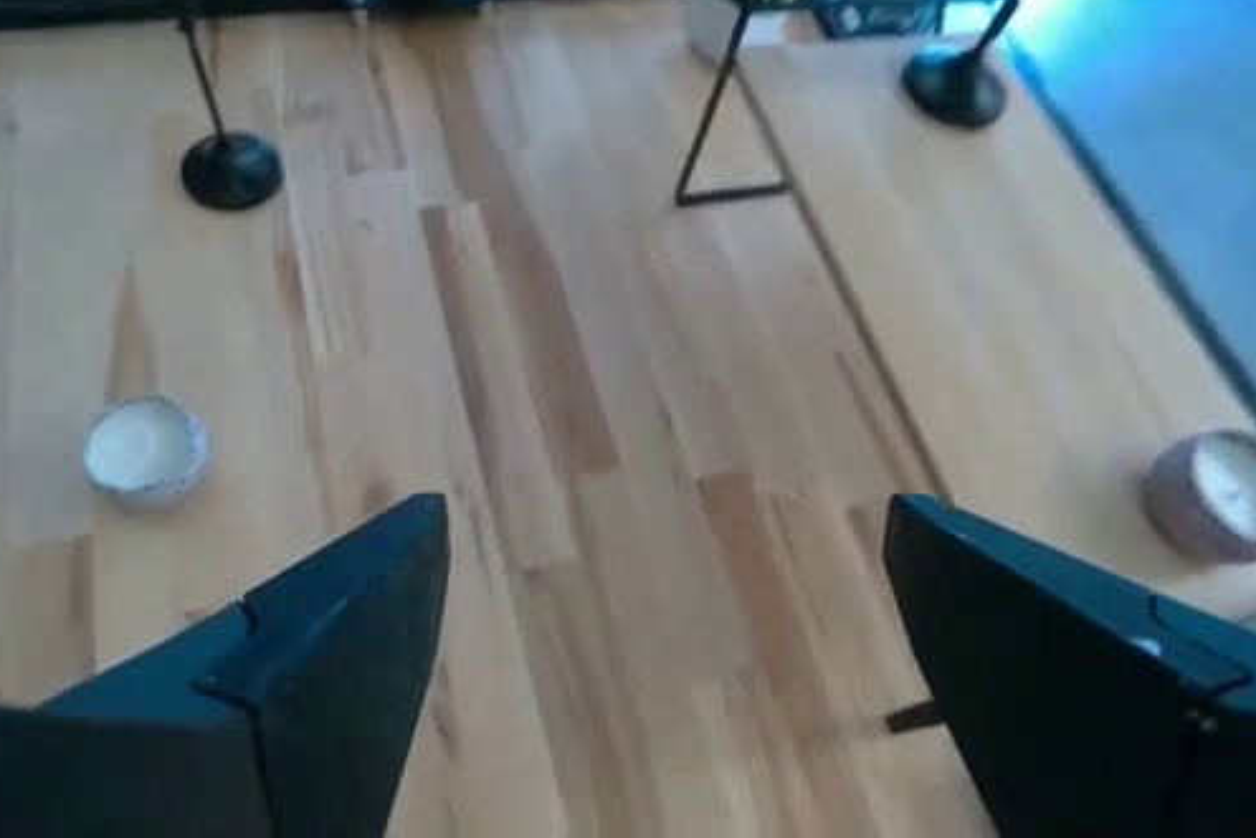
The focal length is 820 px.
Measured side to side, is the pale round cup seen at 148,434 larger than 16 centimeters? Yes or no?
No.

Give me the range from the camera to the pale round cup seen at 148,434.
464 millimeters.

